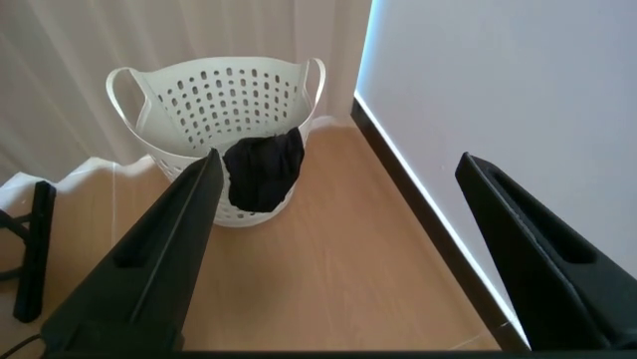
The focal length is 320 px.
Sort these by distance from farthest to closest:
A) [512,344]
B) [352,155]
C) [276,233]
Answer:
[352,155] > [276,233] > [512,344]

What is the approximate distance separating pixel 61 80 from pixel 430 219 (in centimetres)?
101.3

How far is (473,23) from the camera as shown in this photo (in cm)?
62.6

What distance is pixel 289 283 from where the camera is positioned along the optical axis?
821mm

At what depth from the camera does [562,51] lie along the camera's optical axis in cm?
48.7

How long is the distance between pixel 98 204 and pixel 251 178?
601 millimetres

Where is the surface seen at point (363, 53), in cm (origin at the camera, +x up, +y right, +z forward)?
(40.6, 15.3, 102.3)

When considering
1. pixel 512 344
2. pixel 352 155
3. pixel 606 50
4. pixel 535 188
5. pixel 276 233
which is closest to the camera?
pixel 606 50

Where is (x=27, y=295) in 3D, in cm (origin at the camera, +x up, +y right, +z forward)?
(-27.2, -68.2, 74.6)

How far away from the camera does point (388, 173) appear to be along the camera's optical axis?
1068 mm

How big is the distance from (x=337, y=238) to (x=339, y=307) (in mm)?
190

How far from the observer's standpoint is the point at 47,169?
35.86 inches

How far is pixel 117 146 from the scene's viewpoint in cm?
94.2

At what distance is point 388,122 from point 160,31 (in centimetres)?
66.7

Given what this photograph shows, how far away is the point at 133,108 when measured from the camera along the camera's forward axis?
2.962ft

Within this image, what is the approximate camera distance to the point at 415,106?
0.85 m

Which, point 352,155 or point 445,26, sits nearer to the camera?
point 445,26

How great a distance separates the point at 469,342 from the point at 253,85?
0.87 meters

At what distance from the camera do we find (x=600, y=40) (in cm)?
43.9

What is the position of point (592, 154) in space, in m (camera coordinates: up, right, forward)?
(0.040, 0.423, 0.482)

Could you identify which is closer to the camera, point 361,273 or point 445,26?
point 445,26

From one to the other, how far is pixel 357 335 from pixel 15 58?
1035 millimetres

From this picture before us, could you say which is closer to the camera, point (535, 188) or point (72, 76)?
point (535, 188)
